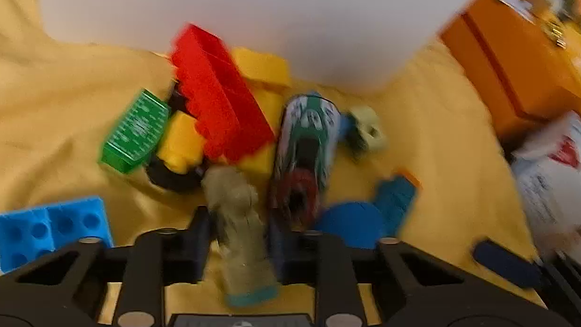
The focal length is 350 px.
Query: If you slide a card upward over the picture from the bottom, which of the tan cylindrical toy at (x=235, y=194) or the green brick at (x=136, y=133) disappears sooner?
Result: the tan cylindrical toy
Query: If someone behind the camera can't find the red brick at (x=216, y=95), should I say check to the left or right of the toy car at (x=305, y=142)?
Result: left
Query: Scanning the image like a line of Arabic text, which would you come to first, the blue brick at (x=51, y=232) or the toy car at (x=305, y=142)?
Result: the toy car
Query: If a spotlight sweeping sideways lit the red brick at (x=216, y=95) first and then the blue brick at (x=51, y=232), which way was it moving, right or left?
Result: left
Query: If this photo were rotated 90 degrees clockwise, would the green brick at (x=136, y=133) end up nearer the bottom or top?
Result: top
